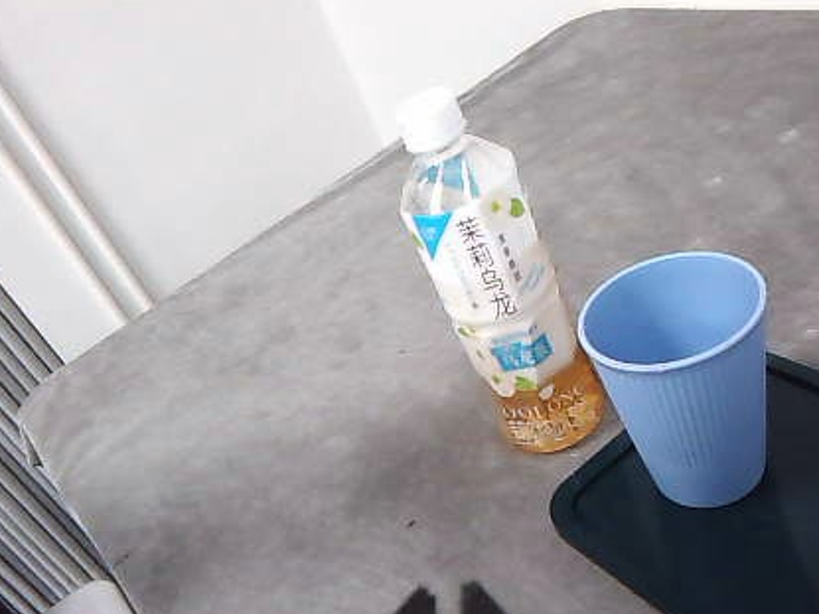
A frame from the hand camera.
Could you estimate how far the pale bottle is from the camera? 43.7 centimeters
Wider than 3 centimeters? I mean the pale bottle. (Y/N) Y
